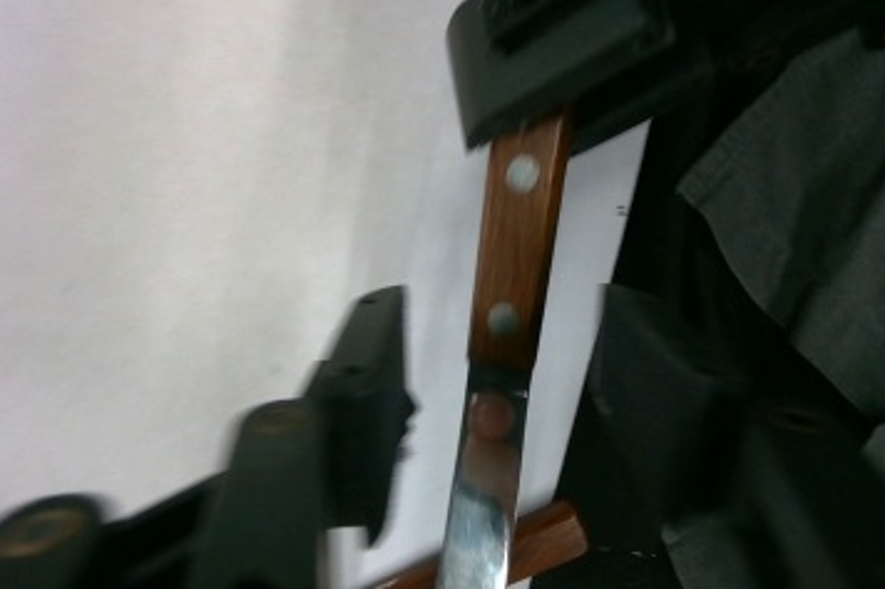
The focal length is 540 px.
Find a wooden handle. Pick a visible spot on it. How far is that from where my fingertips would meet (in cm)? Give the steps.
Where the fingertips would meet: pixel (505, 327), depth ≈ 11.4 cm
Wooden handle: pixel (530, 152), depth ≈ 8.5 cm
Forward = object depth - fingertip depth = 8.5 - 11.4 = -2.9 cm
Right of the fingertips ≈ 0.2 cm
Down from the fingertips ≈ -2.9 cm
Total distance = √(forward² + right² + down²) = √((-2.9)² + 0.2² + (-2.9)²) = 4.1 cm
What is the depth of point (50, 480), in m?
0.145
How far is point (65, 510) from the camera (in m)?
0.057
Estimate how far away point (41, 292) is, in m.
0.137
